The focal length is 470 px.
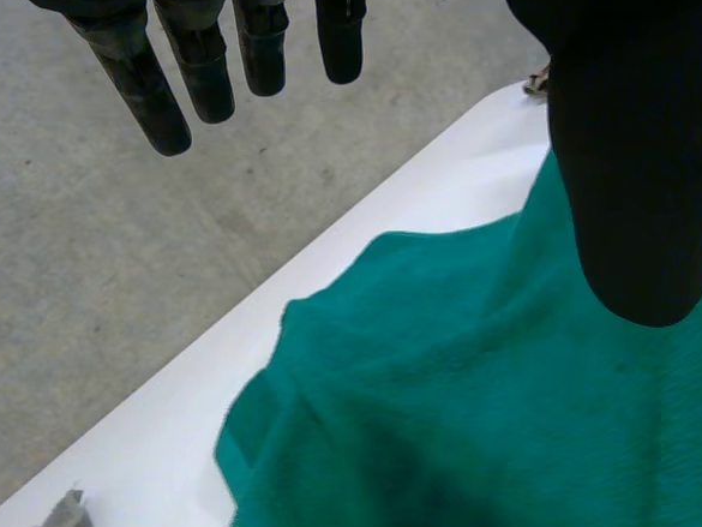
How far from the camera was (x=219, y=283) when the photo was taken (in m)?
0.72

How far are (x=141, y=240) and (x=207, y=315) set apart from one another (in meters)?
0.14

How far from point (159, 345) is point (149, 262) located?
12.0 centimetres

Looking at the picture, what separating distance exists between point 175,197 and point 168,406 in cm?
29.4

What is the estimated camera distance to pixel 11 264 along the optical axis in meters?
0.58

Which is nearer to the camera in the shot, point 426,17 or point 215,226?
point 215,226

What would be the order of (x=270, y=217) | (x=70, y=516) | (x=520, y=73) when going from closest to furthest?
(x=70, y=516), (x=270, y=217), (x=520, y=73)

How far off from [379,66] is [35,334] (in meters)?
0.69

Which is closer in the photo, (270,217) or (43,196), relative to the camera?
(43,196)

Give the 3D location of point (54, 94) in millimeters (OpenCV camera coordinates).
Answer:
(-377, -215, 595)

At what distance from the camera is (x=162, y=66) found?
658mm

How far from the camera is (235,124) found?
71.8 cm

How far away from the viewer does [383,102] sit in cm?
85.9

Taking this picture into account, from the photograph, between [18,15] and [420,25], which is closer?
[18,15]

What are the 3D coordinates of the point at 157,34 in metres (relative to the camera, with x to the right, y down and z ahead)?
(-0.269, -0.320, 0.651)

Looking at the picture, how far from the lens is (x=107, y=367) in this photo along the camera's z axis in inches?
25.32

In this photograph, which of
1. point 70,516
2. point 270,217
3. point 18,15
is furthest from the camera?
point 270,217

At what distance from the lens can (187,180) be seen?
68.6 cm

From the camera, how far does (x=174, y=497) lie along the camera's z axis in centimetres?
38.6

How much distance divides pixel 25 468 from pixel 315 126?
63.4 centimetres

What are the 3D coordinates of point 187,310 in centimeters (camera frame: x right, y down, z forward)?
(-24.1, 6.9, 69.6)

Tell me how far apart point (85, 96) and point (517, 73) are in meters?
0.86

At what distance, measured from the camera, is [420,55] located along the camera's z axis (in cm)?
89.8
